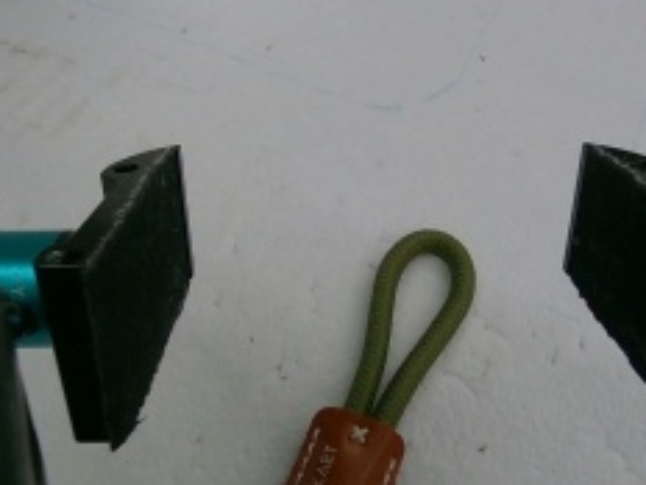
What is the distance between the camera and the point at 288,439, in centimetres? about 15.7 cm
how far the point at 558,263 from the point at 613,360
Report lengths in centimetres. about 3.4 cm
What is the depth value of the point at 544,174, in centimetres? about 21.1 cm
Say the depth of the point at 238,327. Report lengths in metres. about 0.175 m
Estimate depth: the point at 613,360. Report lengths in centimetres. about 17.1 cm
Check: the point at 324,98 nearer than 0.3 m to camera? yes
